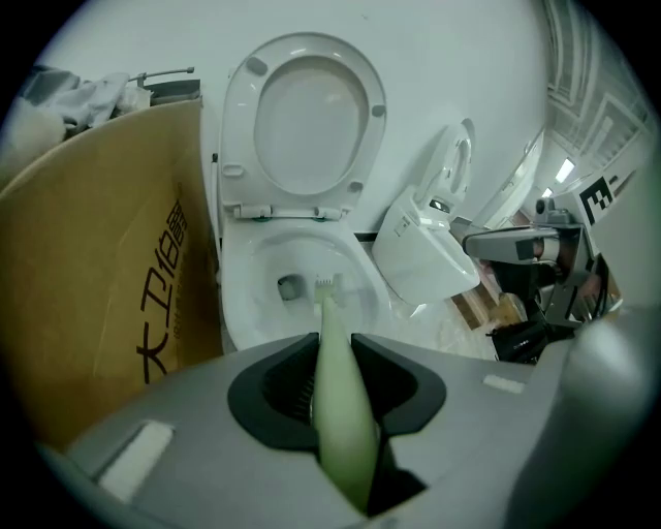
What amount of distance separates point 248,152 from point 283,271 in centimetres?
34.3

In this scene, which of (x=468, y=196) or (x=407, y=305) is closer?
(x=407, y=305)

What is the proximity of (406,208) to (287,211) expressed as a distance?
2.076 feet

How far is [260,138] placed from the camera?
9.42 inches

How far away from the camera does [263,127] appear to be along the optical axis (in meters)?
0.227

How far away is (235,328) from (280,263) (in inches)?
10.67

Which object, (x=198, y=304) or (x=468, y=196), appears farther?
(x=468, y=196)

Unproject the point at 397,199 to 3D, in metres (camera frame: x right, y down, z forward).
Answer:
(0.372, -0.356, 0.831)

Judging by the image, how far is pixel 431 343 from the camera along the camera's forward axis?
31.45 inches

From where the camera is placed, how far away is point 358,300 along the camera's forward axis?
404mm

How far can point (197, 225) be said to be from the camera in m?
0.370

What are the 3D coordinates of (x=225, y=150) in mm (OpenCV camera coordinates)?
(-196, -204, 218)

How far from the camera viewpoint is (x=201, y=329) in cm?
30.6

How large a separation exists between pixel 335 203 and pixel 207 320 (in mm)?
495

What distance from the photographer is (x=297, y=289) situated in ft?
1.766

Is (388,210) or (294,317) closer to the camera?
(294,317)

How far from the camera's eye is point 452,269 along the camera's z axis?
60.6 centimetres
